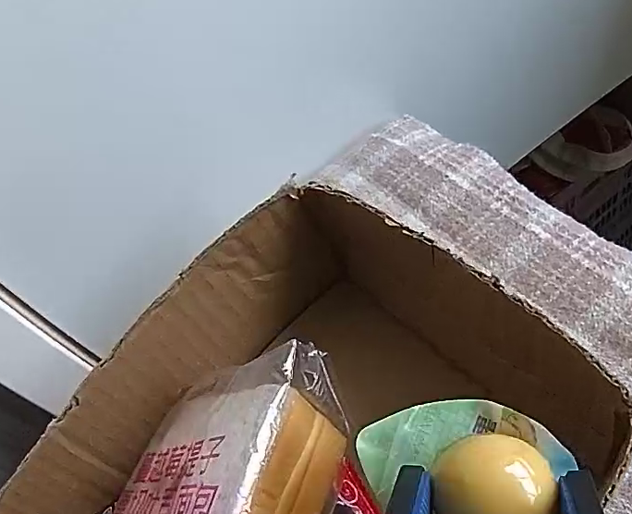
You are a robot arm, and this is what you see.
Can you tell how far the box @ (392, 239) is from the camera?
Around 20.4 centimetres.

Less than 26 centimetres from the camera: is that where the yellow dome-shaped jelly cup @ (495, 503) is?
Yep.

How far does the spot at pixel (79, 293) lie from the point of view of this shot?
Around 29.4 centimetres.

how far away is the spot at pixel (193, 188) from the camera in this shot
Around 30.4 centimetres.

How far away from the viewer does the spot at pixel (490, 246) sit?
Around 24.7 centimetres.

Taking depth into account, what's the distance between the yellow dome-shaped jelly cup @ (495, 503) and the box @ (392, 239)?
Around 11.4 centimetres.

